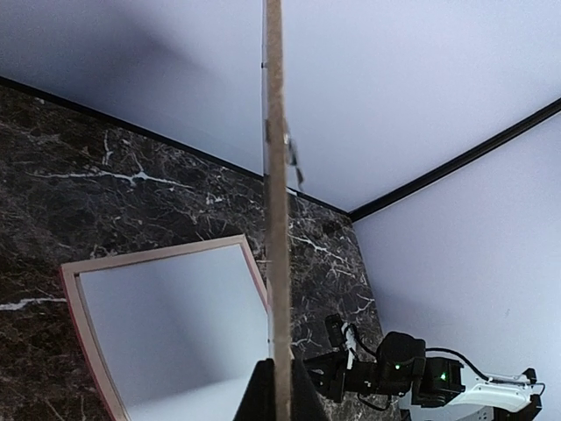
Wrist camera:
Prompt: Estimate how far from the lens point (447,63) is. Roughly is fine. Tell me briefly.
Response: The camera is 499 millimetres from point (447,63).

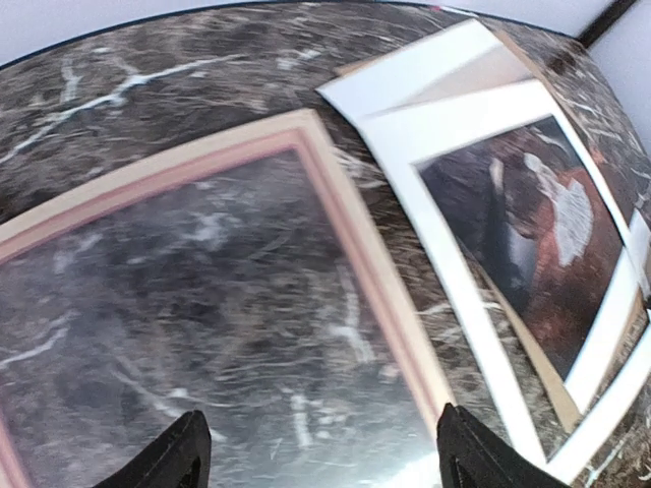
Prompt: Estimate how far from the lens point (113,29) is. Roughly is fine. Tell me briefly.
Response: The camera is 271 millimetres from point (113,29).

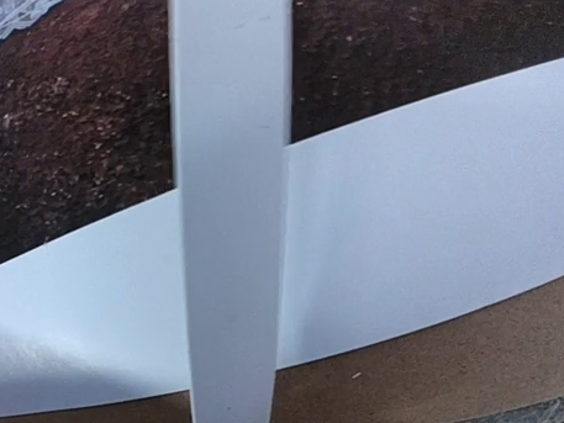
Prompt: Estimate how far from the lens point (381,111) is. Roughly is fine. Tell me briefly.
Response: The camera is 90 millimetres from point (381,111).

